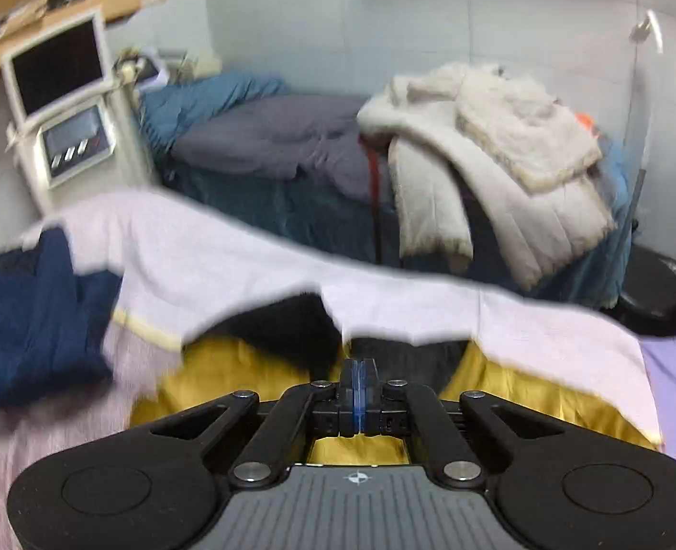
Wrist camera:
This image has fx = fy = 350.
Who's farther from the camera here, point (49, 282) or the cream coat near (488, 138)?
Answer: the cream coat near (488, 138)
Can you measure the black stool near (651, 286) to point (201, 311) in cm?
Answer: about 102.3 centimeters
The black stool near (651, 286) and point (250, 336): which one is nearer to the camera?
Answer: point (250, 336)
Camera distance of point (201, 311) in cm?
Answer: about 46.6 centimeters
Say which is nearer to the lens: point (523, 203) or point (450, 76).
Answer: point (523, 203)
How far does the camera sit from point (187, 59) in cm?
Answer: about 174.9 centimeters
Estimate how far from the lens point (208, 138) is. (in cm)
Answer: about 116.5 centimeters
dist point (208, 138) to the cream coat near (488, 138) in cm?
Answer: about 97.3 centimeters
